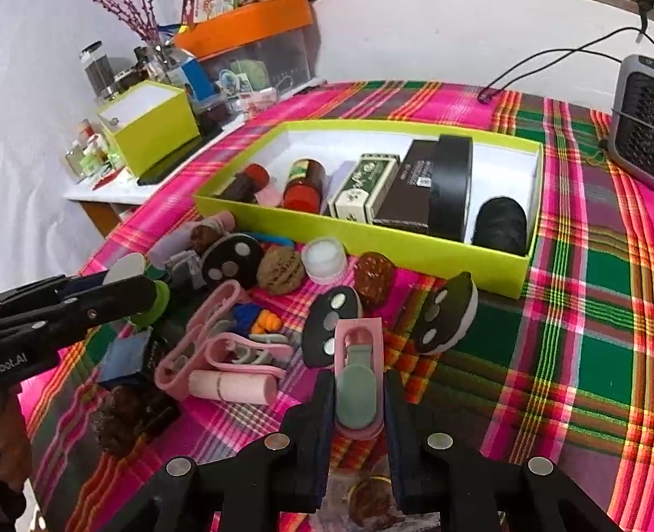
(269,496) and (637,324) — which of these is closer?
(269,496)

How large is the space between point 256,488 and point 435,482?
0.043m

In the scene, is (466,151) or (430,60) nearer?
(466,151)

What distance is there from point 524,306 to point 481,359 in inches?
1.74

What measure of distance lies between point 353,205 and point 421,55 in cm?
54.5

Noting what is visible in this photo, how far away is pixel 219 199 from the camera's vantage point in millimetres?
258

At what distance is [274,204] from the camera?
0.794 feet

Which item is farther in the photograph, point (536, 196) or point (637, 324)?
point (536, 196)

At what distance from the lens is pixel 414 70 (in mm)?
576

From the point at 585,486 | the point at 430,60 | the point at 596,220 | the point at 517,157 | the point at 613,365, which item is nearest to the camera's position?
the point at 585,486

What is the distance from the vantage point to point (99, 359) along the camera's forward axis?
0.735 ft

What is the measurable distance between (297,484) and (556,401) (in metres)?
0.132

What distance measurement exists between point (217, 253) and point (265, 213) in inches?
1.94

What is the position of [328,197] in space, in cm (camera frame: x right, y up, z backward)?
(0.0, 4.7, -22.2)

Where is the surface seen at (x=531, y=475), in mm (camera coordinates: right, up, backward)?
(46, -48, -53)

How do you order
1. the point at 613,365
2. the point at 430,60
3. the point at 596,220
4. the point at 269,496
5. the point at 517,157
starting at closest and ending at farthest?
the point at 269,496 < the point at 613,365 < the point at 596,220 < the point at 517,157 < the point at 430,60

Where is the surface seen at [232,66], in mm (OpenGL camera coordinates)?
(-206, 416, -568)

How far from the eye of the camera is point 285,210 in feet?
0.720

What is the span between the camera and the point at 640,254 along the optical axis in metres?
0.156

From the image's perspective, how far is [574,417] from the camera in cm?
11.0

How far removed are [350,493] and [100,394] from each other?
0.208 meters

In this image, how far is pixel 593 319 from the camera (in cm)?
14.0

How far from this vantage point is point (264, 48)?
0.532 m
